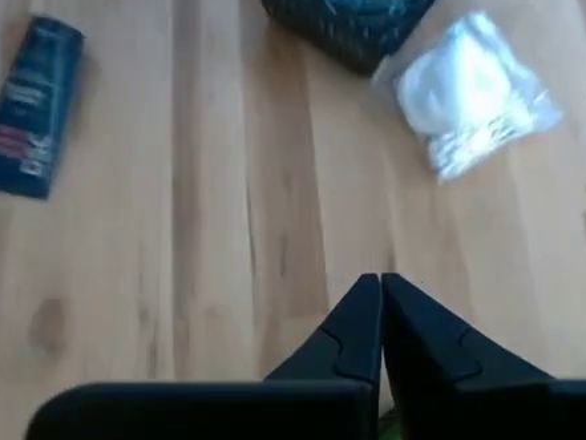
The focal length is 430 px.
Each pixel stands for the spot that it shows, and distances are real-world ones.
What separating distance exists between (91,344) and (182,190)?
97 mm

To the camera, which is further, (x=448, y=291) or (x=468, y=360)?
(x=448, y=291)

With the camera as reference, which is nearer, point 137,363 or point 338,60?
point 137,363

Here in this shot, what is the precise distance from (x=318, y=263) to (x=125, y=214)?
11.6cm

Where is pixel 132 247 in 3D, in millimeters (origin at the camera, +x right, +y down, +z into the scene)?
(-90, 16, 258)

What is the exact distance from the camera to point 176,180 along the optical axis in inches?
10.58

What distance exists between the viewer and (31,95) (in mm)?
259

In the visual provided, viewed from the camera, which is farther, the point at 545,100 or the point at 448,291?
the point at 545,100

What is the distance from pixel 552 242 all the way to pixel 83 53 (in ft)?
1.066

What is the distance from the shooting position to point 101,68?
0.286 m

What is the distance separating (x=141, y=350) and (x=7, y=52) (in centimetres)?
20.4

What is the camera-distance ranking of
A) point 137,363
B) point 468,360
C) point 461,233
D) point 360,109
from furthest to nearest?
1. point 360,109
2. point 461,233
3. point 137,363
4. point 468,360

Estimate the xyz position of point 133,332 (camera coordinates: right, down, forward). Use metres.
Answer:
(-0.086, 0.061, 0.246)

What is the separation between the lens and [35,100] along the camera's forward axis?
25.9cm

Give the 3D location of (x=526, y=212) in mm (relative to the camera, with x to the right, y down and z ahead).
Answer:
(154, -5, 267)

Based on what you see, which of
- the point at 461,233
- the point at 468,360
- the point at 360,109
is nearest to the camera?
the point at 468,360

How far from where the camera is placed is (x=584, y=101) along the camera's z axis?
0.945 feet

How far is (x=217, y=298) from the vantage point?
0.825 feet

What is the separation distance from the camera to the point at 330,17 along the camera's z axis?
254 millimetres

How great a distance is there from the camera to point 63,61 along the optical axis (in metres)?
0.263

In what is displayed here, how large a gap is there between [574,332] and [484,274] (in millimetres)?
67

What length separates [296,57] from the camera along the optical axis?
0.292m

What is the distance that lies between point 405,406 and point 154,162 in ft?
0.752
